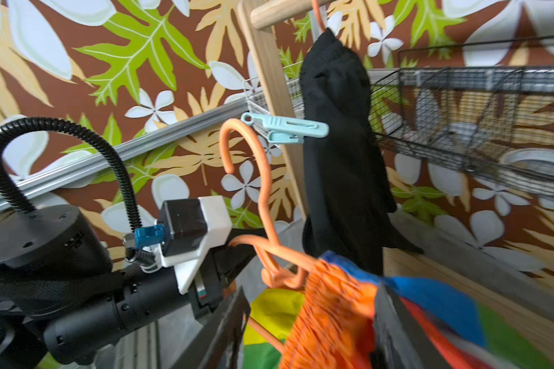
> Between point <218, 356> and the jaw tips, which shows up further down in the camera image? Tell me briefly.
Point <218, 356> is further down in the camera image.
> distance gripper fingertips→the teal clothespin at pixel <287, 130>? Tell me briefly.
Looks like 14.1 cm.
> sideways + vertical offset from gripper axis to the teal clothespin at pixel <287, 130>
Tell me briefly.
It's 2.0 cm left and 2.4 cm up.
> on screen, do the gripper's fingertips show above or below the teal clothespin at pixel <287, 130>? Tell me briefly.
The gripper's fingertips appear below the teal clothespin at pixel <287, 130> in the image.
